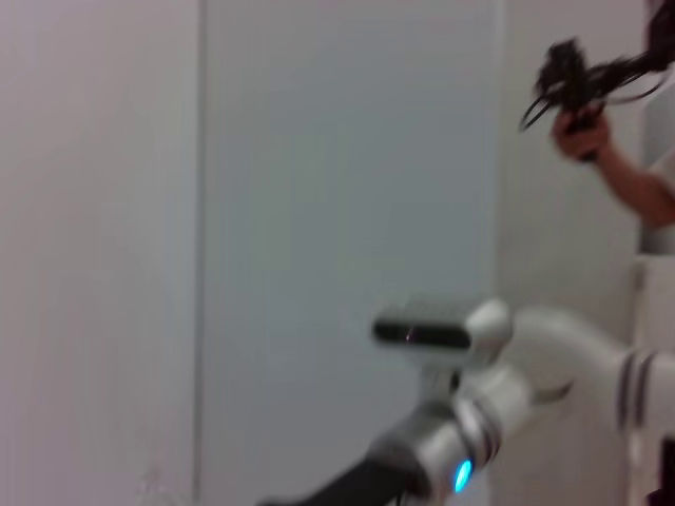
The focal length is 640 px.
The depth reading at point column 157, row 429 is 762 millimeters.
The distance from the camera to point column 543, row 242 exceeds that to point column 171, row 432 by 879 millimeters.
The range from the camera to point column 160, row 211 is 758 millimeters.
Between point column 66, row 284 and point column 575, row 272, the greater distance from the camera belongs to point column 575, row 272.
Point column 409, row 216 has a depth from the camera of 800 millimeters.
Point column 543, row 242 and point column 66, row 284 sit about 1329 millimeters from each other.
